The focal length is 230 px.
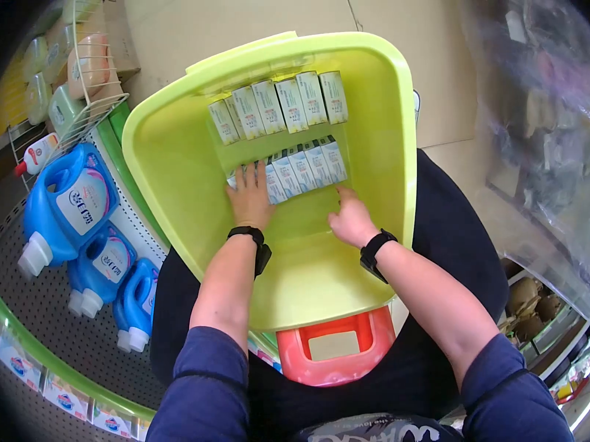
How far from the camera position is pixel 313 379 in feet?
1.314

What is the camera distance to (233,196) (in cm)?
47.2

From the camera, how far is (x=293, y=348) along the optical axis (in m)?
0.459

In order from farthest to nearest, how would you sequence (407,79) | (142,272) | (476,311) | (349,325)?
1. (349,325)
2. (142,272)
3. (407,79)
4. (476,311)

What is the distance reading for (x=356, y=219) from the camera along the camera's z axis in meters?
0.359

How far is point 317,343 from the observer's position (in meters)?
1.328

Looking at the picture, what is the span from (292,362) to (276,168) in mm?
432

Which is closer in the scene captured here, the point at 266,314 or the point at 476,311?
the point at 476,311

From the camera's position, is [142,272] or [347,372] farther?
[142,272]

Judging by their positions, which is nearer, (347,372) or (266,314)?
(347,372)

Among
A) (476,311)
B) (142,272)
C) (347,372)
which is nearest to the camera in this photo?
(476,311)

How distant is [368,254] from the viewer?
0.334 metres

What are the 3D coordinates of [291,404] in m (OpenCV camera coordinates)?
(-0.013, 0.318, 0.299)

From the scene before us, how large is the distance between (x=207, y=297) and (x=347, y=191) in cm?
29.9

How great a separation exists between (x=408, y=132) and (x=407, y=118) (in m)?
0.019

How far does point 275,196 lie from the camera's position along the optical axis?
0.519 meters

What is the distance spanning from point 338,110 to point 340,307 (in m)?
0.396

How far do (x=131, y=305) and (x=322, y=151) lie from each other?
1.850ft

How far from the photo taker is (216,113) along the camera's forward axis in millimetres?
402

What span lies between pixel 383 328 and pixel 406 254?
274 millimetres

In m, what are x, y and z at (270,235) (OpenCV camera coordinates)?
(-0.073, 0.042, 0.673)

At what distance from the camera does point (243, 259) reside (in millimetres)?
357

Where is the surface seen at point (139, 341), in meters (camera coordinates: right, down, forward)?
(-0.374, 0.275, 0.381)
